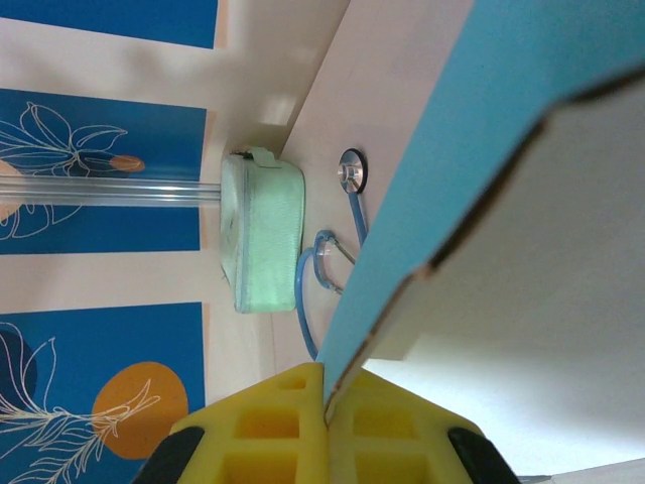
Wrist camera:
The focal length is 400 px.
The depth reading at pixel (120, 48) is 49.0 cm.
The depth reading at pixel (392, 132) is 33.2 cm.
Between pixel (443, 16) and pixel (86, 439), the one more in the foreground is pixel (443, 16).
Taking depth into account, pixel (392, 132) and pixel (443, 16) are 9.3 cm apart.
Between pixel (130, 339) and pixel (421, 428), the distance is 78.6 cm.
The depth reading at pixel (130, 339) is 73.9 cm.
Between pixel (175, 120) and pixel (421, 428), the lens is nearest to pixel (421, 428).
